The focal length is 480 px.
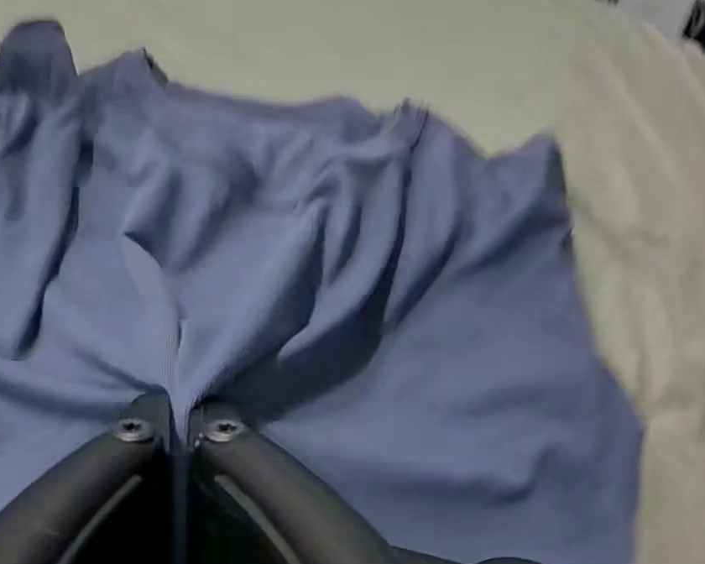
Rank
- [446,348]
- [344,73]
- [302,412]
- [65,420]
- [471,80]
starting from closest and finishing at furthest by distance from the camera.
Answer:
[65,420], [302,412], [446,348], [344,73], [471,80]

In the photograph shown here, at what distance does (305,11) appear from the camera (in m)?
0.439

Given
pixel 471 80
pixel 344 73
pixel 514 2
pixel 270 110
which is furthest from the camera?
pixel 514 2

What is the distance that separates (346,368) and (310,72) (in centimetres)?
26.1

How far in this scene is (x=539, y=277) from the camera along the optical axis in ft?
0.874

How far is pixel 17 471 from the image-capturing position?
138 mm

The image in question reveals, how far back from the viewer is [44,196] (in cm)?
20.4

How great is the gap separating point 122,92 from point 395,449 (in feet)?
0.861

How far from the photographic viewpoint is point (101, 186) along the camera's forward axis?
0.741 feet

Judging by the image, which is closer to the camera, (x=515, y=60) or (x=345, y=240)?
(x=345, y=240)

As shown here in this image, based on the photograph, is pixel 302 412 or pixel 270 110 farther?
pixel 270 110

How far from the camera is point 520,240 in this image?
10.53 inches

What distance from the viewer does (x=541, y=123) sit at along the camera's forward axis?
42.7 cm

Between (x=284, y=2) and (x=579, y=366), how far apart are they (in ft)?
1.404

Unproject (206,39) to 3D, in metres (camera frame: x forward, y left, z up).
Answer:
(0.359, 0.116, 0.208)

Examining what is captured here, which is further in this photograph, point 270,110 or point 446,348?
point 270,110

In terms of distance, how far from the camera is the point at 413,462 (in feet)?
0.625

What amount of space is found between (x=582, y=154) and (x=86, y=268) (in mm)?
421

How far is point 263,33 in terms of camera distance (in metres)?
0.386

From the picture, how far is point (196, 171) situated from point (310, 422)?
0.441ft

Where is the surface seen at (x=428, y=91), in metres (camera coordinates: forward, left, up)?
(0.398, -0.073, 0.160)

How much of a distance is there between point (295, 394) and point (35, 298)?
0.391 ft

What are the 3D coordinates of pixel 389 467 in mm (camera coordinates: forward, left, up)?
(188, -19, -73)
